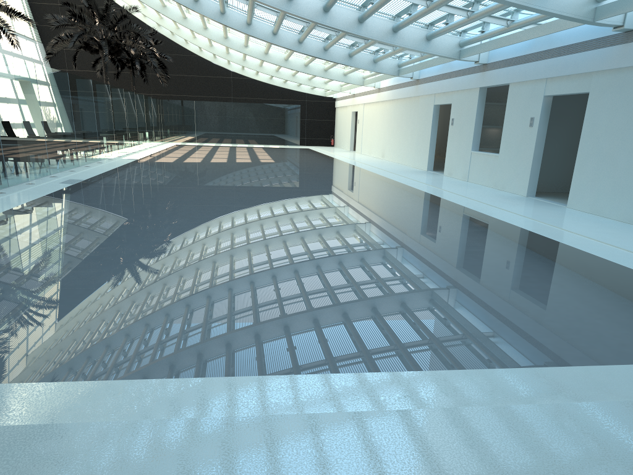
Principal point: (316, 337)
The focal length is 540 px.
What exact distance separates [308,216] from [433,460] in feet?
24.6

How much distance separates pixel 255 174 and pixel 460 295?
42.8 feet

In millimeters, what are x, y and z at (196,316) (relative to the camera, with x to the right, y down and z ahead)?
(-1002, -180, 4516)

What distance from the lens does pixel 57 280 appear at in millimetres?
5361

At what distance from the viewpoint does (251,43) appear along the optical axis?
24.8 metres

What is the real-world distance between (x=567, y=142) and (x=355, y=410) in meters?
13.6

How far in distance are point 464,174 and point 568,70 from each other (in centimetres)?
543

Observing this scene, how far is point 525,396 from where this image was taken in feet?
10.8

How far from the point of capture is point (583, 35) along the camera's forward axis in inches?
426

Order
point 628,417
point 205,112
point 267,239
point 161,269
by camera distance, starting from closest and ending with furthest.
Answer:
1. point 628,417
2. point 161,269
3. point 267,239
4. point 205,112

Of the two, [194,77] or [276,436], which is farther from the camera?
[194,77]

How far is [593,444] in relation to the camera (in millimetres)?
2774

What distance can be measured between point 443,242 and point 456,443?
5.54 metres

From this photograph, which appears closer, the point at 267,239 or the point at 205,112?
the point at 267,239

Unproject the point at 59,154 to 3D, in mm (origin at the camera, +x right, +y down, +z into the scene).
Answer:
(-7130, -5063, 14924)

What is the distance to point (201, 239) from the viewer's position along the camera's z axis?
7.46 m

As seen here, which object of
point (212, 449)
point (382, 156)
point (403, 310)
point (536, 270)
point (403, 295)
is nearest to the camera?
point (212, 449)

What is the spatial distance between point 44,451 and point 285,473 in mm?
1157

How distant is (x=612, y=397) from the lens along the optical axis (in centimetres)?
331

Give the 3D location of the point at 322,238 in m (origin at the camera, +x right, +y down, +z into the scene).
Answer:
(0.09, -1.43, 7.78)

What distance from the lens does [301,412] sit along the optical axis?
302 cm

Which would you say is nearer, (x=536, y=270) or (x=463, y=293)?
(x=463, y=293)

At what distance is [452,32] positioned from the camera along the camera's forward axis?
1473 centimetres
